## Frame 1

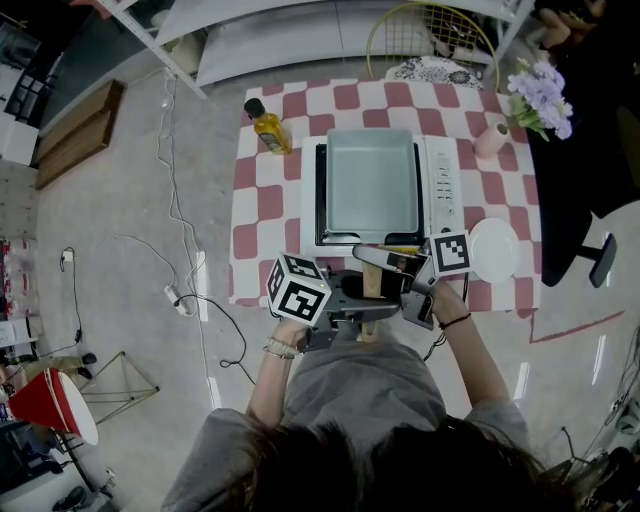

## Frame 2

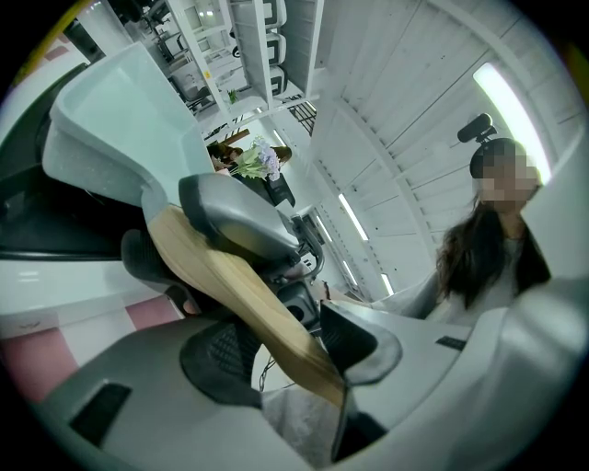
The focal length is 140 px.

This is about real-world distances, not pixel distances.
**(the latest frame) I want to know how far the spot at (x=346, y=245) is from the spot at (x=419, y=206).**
295 cm

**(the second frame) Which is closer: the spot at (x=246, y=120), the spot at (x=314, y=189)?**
The spot at (x=246, y=120)

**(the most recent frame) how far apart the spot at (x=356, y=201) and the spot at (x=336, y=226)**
156 cm

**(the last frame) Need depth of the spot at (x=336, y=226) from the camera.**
476 cm

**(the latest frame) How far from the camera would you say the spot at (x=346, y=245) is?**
454 cm

